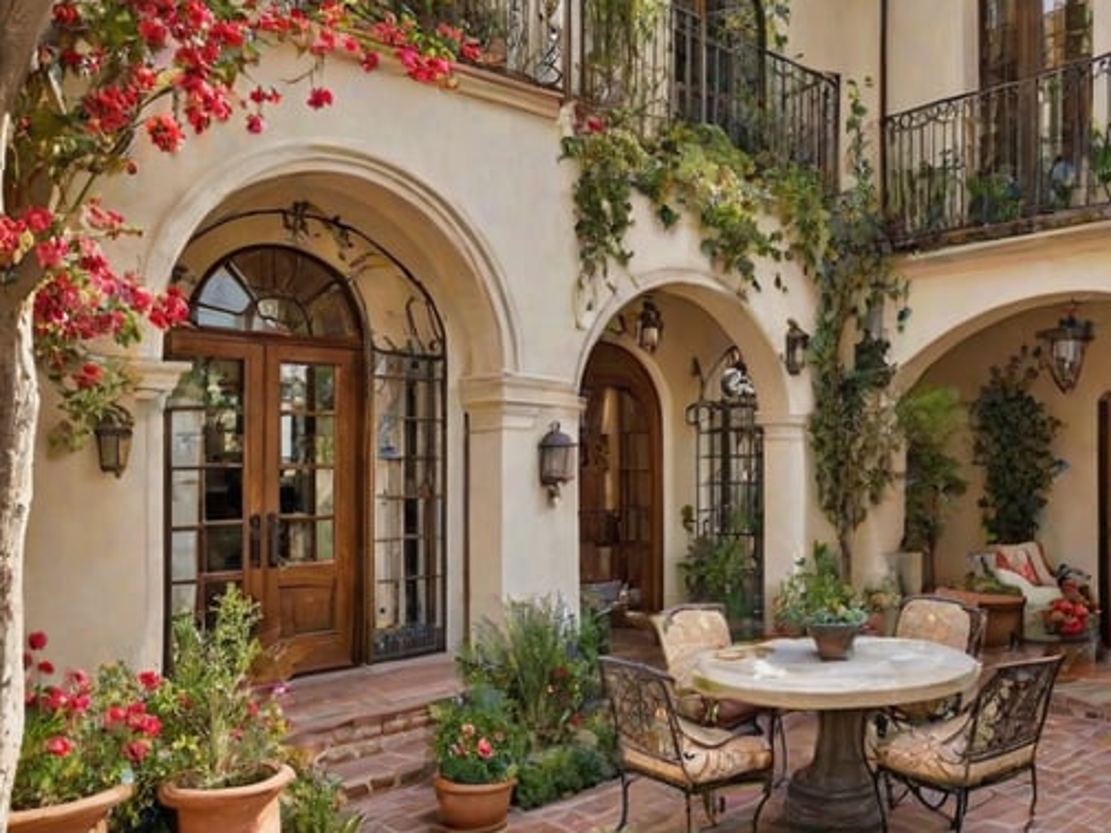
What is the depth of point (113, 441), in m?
5.207
